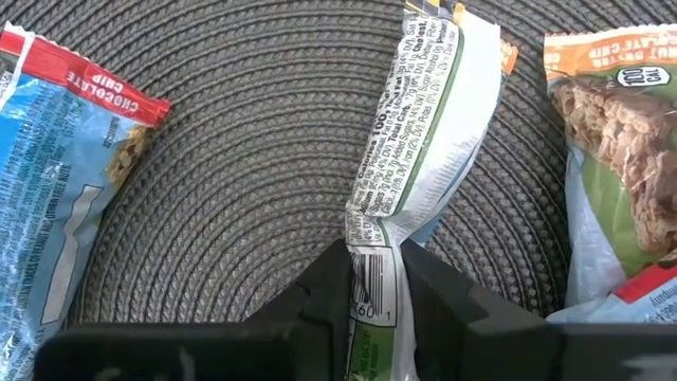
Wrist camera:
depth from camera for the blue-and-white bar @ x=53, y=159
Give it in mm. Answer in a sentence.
The image puts the blue-and-white bar @ x=53, y=159 at a depth of 90 mm.
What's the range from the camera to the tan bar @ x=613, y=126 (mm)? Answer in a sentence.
The camera is separated from the tan bar @ x=613, y=126 by 93 mm.
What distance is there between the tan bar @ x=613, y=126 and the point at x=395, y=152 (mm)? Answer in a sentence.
A string stretched from the tan bar @ x=613, y=126 to the point at x=395, y=152 would measure 60 mm.
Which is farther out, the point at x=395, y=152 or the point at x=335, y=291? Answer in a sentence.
Comparing the point at x=395, y=152 with the point at x=335, y=291, the object at greater depth is the point at x=395, y=152.
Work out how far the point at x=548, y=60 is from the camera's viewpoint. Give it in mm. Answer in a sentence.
The point at x=548, y=60 appears at a camera distance of 109 mm.
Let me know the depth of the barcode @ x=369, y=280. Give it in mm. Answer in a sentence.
The estimated depth of the barcode @ x=369, y=280 from the camera is 92 mm.
